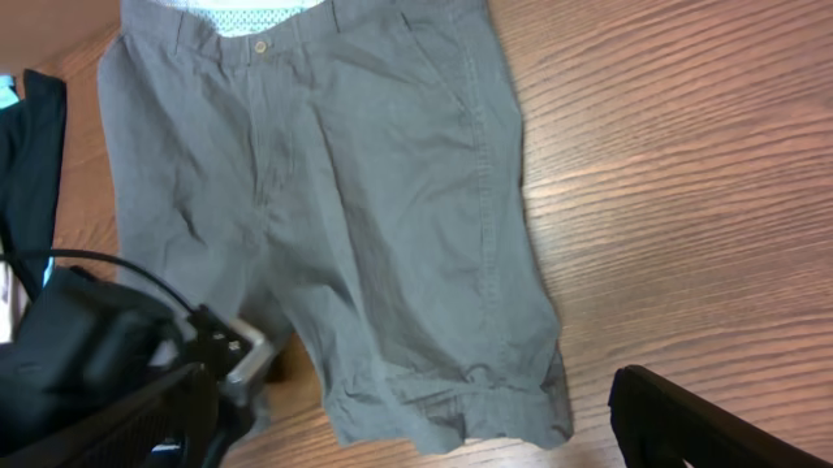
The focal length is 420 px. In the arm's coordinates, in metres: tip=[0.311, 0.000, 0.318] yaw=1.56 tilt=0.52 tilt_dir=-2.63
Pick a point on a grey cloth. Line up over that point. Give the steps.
Grey cloth: at (314, 137)
Going straight down, the gripper lands at: (505, 273)
Error right in the picture ≈ -0.212 m
Error up in the picture ≈ 0.147 m
Picture right, in the arm's axes = (cos(yaw), sin(yaw)) = (cos(1.56), sin(1.56)) = (0.011, 1.000)
Picture up, in the arm's axes = (-sin(yaw), cos(yaw)) = (-1.000, 0.011)
Move = error right × picture right + error up × picture up = -0.212 × (0.011, 1.000) + 0.147 × (-1.000, 0.011) = (-0.149, -0.210) m
New position = tip + move = (0.311, 0.000) + (-0.149, -0.210) = (0.162, -0.210) m
Distance to move = √((-0.149)² + (-0.210)²) = 0.257 m
Lined up already (within 0.02 m)? 0.257 ≥ 0.02, so no
